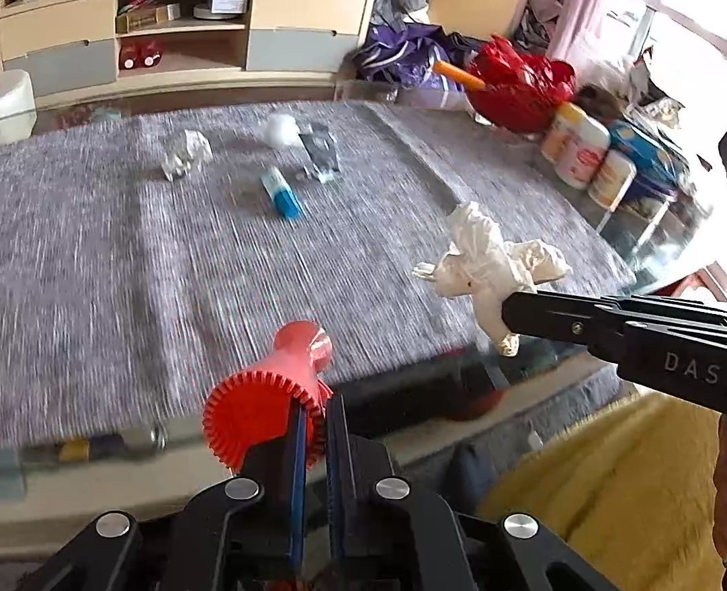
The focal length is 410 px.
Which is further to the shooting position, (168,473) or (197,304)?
(168,473)

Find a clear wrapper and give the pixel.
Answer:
(322, 152)

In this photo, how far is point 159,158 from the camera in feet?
1.208

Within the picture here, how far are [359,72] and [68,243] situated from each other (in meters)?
1.598

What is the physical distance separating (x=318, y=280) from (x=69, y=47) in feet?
4.929

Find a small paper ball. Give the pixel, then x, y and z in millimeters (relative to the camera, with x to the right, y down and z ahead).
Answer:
(187, 152), at (-158, -132, 337)

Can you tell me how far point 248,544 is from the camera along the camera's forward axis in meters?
0.066

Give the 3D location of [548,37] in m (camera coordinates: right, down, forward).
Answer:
(0.968, -1.285, 1.637)

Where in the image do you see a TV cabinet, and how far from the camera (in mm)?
(183, 39), 1428 mm

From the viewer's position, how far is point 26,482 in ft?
0.861

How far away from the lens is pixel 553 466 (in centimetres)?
40.6

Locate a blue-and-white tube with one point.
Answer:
(283, 193)

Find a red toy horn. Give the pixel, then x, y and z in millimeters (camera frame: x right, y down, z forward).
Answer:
(274, 392), at (-24, 26, 109)

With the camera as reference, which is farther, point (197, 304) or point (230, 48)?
point (230, 48)

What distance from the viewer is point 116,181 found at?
0.332 meters

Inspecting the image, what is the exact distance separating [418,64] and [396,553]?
1820mm

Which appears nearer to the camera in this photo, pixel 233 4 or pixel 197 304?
pixel 197 304

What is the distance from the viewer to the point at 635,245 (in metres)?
0.511

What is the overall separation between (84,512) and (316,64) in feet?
5.585

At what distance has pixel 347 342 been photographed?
0.274m

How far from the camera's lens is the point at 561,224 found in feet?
1.532

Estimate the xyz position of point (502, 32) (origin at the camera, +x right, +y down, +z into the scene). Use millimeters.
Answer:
(713, -1274, 1650)

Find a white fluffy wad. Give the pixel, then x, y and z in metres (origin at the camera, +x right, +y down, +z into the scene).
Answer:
[283, 130], at (-0.080, -0.173, 0.401)
